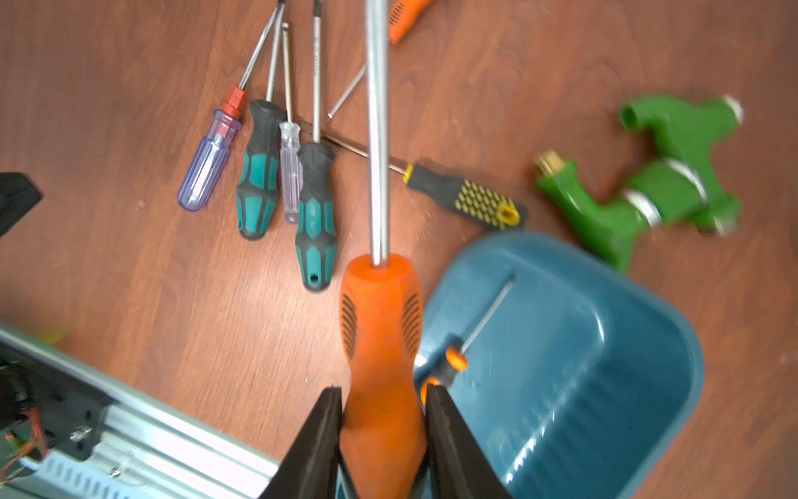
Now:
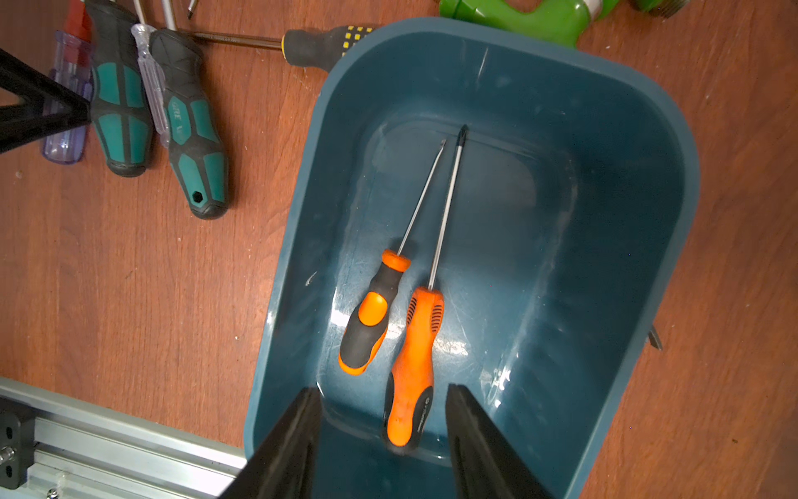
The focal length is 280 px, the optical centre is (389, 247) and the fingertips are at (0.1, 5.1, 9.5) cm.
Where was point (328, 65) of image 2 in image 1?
[442, 203]
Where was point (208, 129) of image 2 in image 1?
[331, 224]
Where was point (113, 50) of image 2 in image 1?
[265, 143]
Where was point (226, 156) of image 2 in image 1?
[337, 243]
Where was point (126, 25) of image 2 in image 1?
[277, 121]
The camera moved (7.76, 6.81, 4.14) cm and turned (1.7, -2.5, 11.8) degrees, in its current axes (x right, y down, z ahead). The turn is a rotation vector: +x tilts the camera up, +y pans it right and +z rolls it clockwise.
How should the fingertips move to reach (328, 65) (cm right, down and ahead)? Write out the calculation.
Match in image 1: (442, 203)
Lens distortion: small
With the camera's turn undone = (442, 203) rotated by (-1.7, 2.5, -11.8) degrees = (445, 200)
Disparity in y = 200 - 65 = 135 px
Pixels from centre = 200 - 247 = -47 px
Depth = (focal length · move down - pixels from centre · move ahead) / disparity = (280 · 6.81 - (-47) · 4.14) / 135 = (1906.8 - (-194.58)) / 135 = 2101.38 / 135 = 15.6 cm
Right of the camera ≈ -3.4 cm
Down from the camera ≈ -9.4 cm
Offset = (right, down, depth) - fingertips = (-3.4, -9.4, 15.6) - (0.1, 5.1, 9.5) = (-3.5, -14.5, 6.1) cm
Between the fingers? no
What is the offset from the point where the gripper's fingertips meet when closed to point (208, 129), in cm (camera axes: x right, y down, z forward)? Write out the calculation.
Match in image 1: (331, 224)
Lens distortion: small
With the camera's turn undone = (331, 224) rotated by (-1.7, 2.5, -11.8) degrees = (341, 243)
Disparity in x = 341 - 208 = 133 px
Pixels from centre = 341 - 389 = -48 px
Depth = (focal length · move right - pixels from centre · move ahead) / disparity = (280 · 7.76 - (-48) · 4.14) / 133 = (2172.8 - (-198.72)) / 133 = 2371.52 / 133 = 17.8 cm
Right of the camera ≈ -11.5 cm
Down from the camera ≈ -7.0 cm
Offset = (right, down, depth) - fingertips = (-11.5, -7.0, 17.8) - (0.1, 5.1, 9.5) = (-11.6, -12.1, 8.3) cm
Between the fingers? no
